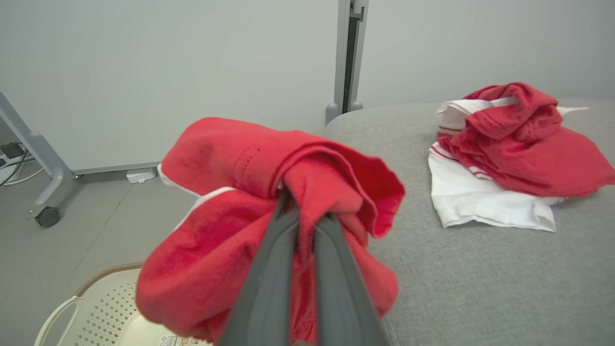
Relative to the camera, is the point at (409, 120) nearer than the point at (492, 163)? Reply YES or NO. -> NO
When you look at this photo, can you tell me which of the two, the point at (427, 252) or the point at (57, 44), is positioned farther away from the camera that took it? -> the point at (57, 44)
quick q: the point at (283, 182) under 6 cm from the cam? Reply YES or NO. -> NO
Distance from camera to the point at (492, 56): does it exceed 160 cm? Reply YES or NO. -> NO
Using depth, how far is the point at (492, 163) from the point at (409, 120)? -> 16.7 cm
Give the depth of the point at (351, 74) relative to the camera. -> 68.5 cm
